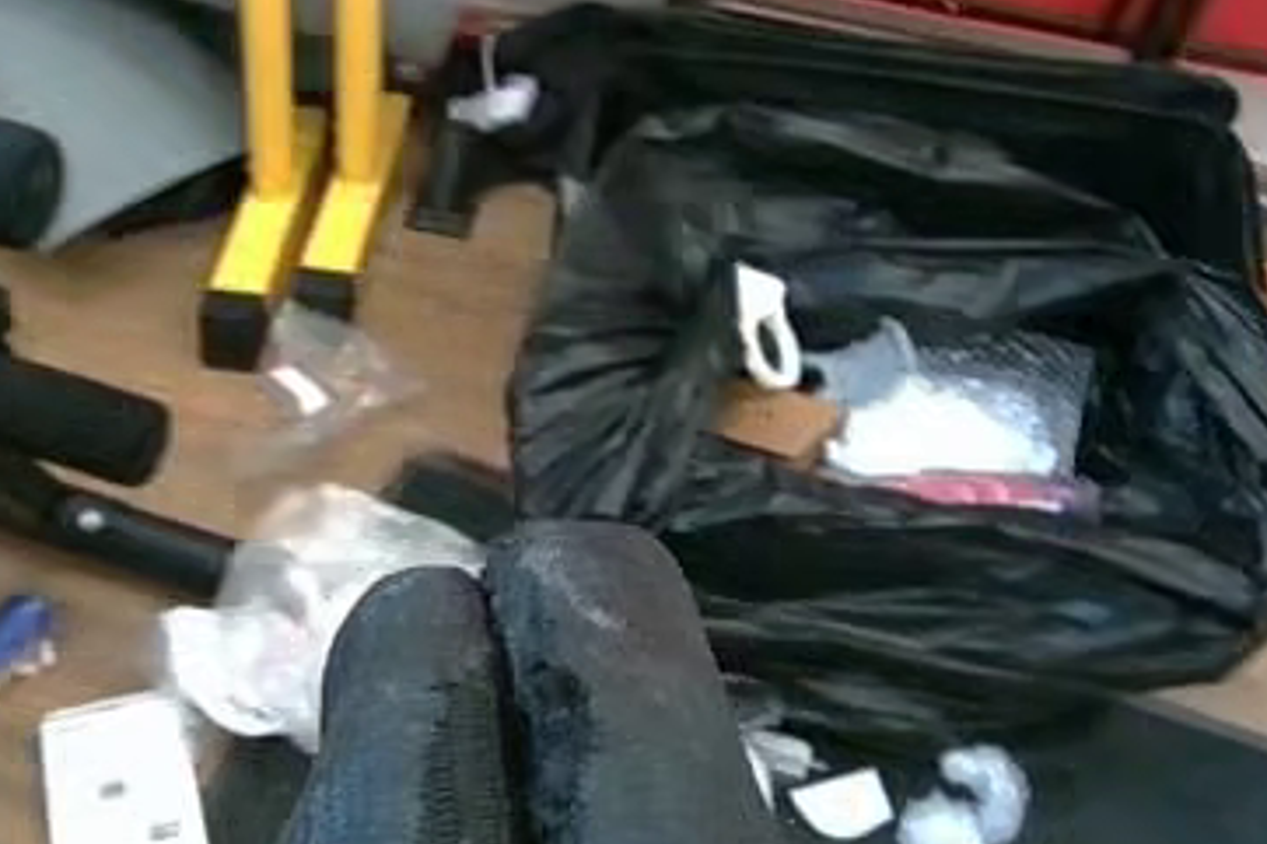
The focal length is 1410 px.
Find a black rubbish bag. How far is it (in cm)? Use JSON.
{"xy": [911, 625], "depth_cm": 82.4}
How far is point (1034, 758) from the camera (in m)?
0.886
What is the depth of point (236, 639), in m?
0.883
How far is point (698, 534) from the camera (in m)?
0.819
